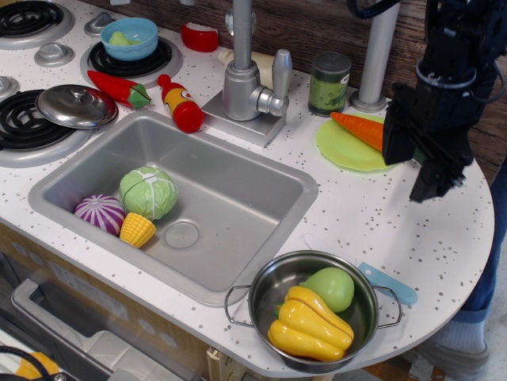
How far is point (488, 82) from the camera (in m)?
0.342
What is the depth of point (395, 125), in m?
0.403
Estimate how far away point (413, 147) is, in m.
0.430
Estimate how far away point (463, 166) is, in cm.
34.2
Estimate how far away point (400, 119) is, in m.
0.401
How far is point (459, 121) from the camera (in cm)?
36.4
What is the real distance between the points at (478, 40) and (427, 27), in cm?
3.5
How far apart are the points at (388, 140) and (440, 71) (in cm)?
9.4
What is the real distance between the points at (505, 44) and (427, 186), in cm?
11.3
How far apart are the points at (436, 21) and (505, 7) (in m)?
0.042
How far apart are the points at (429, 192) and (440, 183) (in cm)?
1.1
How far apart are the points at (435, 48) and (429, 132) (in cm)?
6.4
